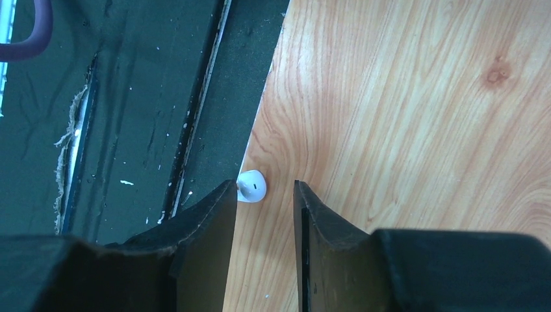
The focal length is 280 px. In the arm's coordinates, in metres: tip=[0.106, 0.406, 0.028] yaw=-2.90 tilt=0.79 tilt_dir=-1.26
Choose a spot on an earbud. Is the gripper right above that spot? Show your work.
Earbud: at (251, 181)
Going straight down, the gripper lands at: (264, 183)
Error right in the picture: about -0.007 m
Error up in the picture: about 0.002 m
Picture right, in the arm's axes = (cos(yaw), sin(yaw)) = (cos(-2.90), sin(-2.90)) = (-0.971, -0.239)
Picture up, in the arm's axes = (-sin(yaw), cos(yaw)) = (0.239, -0.971)
Move = error right * picture right + error up * picture up = -0.007 * (-0.971, -0.239) + 0.002 * (0.239, -0.971) = (0.007, 0.000) m
Goal = tip + move = (0.106, 0.406) + (0.007, 0.000) = (0.113, 0.406) m
Length of the move = sqrt(0.007^2 + 0.000^2) = 0.007 m
Lined up (within 0.02 m)? 0.007 < 0.02, so yes
